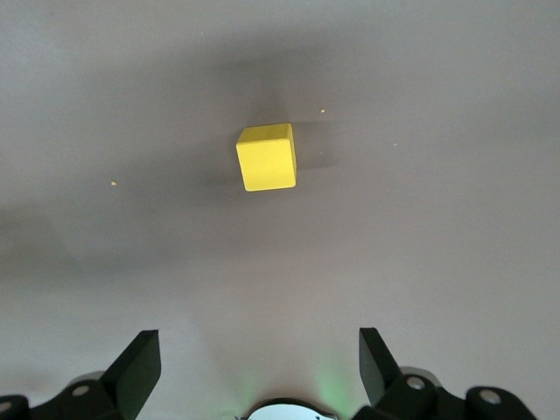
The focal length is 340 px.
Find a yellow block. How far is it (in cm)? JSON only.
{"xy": [265, 146], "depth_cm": 30.7}
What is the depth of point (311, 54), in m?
0.309
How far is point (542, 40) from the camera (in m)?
0.292
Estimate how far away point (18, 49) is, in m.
0.320
